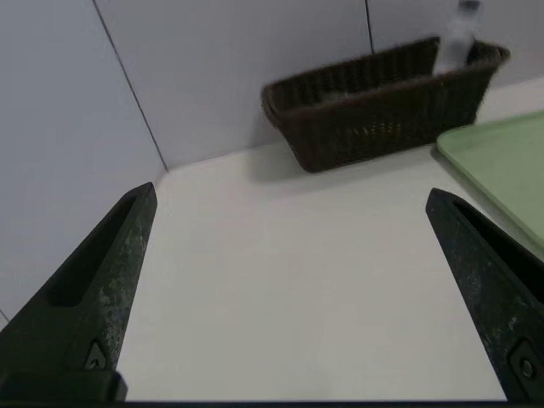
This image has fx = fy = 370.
1. From where this photo was taken, how far away is the dark basket near (382, 104), in m?
0.434 m
2. Work out how far point (9, 203) is from the camera's viewpoint. In m, please.
0.350 m
3. From the dark basket near (382, 104), how far is point (174, 247), in m?
0.300 m
4. Tell me how far it is between point (67, 152) and point (113, 321). In m, please.
0.426 m
